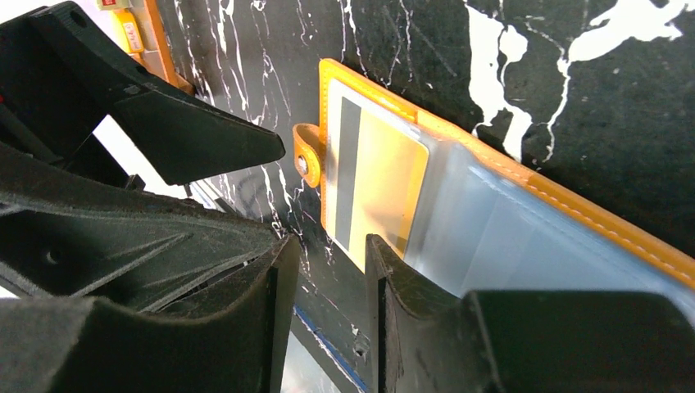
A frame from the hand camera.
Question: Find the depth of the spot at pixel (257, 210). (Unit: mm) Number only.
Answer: 341

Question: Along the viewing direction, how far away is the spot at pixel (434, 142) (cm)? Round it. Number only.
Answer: 11

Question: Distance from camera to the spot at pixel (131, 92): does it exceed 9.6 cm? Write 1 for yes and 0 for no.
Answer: 1

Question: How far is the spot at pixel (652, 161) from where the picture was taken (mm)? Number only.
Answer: 76

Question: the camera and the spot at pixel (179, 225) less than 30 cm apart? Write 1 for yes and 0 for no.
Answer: 1

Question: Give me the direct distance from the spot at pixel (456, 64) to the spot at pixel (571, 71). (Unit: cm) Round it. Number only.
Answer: 3

